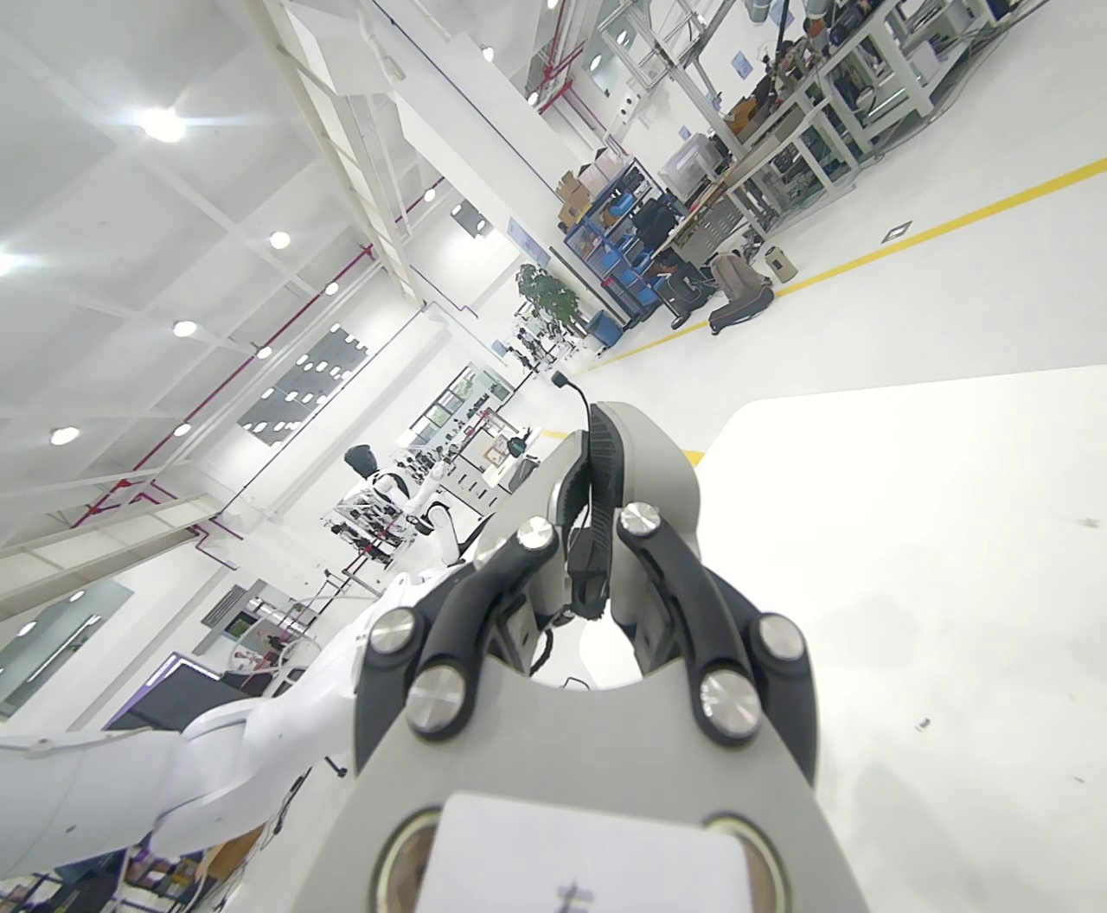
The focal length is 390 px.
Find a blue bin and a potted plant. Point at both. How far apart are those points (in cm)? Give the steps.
Blue bin: pixel (601, 324), depth ≈ 555.8 cm
Potted plant: pixel (543, 290), depth ≈ 572.5 cm
Difference in the image plane ≈ 102.4 cm
Depth difference = 572.5 - 555.8 = 16.7 cm
Total distance = sqrt(difference in the image plane^2 + depth difference^2) = sqrt(102.4^2 + 16.7^2) = 103.8 cm
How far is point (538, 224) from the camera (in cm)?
501.0
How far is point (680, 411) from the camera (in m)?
2.748
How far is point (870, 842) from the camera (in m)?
0.281
